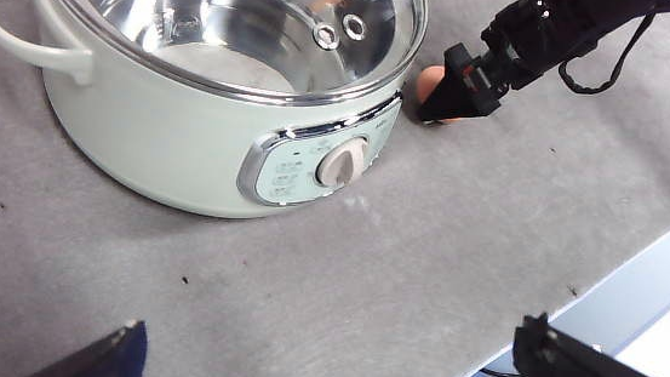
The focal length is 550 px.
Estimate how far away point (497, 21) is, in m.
0.432
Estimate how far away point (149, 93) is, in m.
0.288
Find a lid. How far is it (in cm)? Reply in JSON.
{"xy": [315, 22], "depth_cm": 43.9}
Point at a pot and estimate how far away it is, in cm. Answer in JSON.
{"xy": [267, 103], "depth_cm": 28.9}
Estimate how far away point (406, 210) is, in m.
0.460
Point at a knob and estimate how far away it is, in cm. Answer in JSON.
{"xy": [342, 165], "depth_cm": 34.8}
